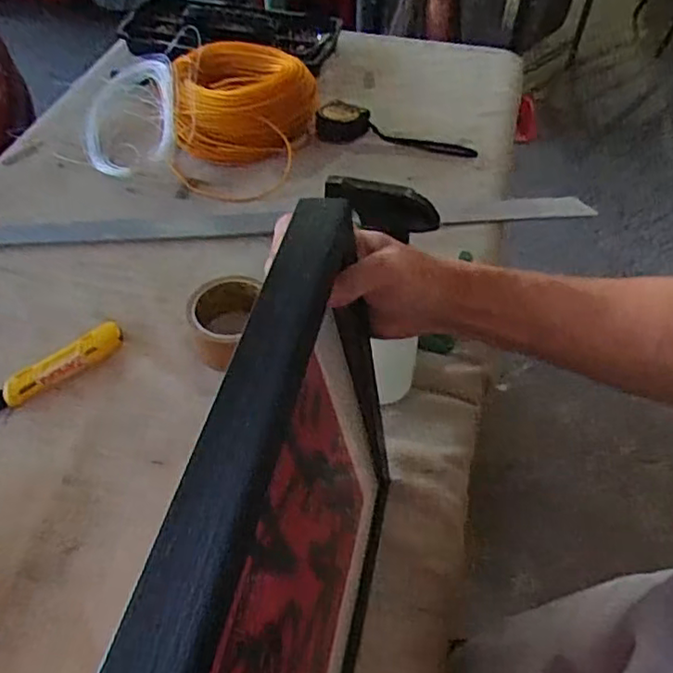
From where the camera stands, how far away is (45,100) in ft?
8.112

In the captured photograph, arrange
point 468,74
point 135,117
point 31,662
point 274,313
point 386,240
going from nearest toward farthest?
point 274,313 → point 386,240 → point 31,662 → point 135,117 → point 468,74

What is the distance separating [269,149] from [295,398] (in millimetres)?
603

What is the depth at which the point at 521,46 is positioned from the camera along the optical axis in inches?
100.22

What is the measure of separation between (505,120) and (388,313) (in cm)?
72.0

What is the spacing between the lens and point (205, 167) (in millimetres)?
893

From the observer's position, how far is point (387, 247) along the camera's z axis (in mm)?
386

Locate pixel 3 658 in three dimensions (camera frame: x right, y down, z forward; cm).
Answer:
(-25.7, 24.8, 48.5)

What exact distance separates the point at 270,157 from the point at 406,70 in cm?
35.2

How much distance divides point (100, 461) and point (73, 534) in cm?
7.1

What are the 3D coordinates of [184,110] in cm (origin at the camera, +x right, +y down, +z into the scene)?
(-21.9, -32.4, 90.2)

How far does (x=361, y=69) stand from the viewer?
108.1cm

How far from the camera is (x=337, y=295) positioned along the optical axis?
0.364 metres

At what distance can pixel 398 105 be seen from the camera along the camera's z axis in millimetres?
1001

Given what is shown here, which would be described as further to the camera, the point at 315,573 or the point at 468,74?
the point at 468,74

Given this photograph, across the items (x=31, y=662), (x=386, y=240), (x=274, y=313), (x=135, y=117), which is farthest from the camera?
(x=135, y=117)

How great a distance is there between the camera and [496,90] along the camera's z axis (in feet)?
3.558

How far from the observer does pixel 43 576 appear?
0.525 m

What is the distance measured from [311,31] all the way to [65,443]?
84.7cm

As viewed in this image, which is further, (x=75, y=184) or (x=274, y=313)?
(x=75, y=184)

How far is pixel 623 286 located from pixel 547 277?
0.046 m

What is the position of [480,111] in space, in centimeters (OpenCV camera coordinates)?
(23.3, -36.4, 101.9)
